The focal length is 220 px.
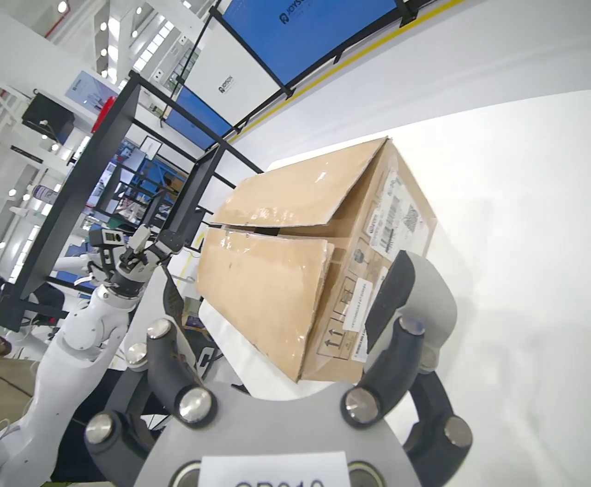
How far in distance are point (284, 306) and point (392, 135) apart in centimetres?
40.6

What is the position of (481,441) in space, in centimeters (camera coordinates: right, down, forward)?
(17.4, 18.0, 18.7)

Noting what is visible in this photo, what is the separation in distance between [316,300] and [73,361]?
532 mm

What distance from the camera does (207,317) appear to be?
0.66 metres

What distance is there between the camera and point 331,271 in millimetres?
197

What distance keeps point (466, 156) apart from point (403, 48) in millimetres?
1987

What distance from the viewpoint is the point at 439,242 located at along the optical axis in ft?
0.95

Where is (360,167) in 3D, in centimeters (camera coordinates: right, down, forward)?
(6.2, -6.7, 19.8)

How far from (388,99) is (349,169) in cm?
164.3

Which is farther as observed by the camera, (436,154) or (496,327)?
(436,154)

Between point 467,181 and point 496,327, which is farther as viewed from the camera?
point 467,181

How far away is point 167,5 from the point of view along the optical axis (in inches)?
114.67

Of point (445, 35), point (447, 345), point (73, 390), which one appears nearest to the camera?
point (447, 345)

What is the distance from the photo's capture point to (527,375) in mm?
184

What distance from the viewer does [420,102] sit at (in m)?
1.23

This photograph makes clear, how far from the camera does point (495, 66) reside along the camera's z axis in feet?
3.18

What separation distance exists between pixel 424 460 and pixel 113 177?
185.7cm

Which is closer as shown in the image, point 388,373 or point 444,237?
point 388,373

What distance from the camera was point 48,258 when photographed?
69.1 cm

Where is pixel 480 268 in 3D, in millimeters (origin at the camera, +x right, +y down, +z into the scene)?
(215, 28, 245)

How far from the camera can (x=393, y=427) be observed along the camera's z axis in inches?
9.53

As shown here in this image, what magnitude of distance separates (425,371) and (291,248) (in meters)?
0.16

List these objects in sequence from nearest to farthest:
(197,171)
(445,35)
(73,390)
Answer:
(73,390), (197,171), (445,35)
